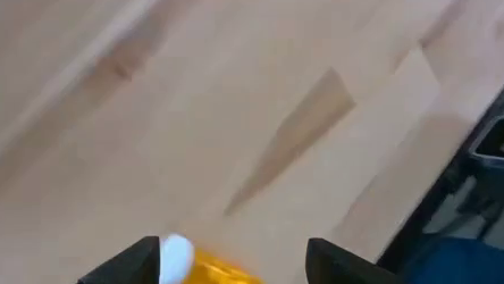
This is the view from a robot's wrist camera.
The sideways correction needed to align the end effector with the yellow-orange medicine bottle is 0.017 metres left.
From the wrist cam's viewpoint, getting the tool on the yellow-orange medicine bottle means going down.
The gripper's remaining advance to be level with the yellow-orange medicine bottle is 0.069 metres.
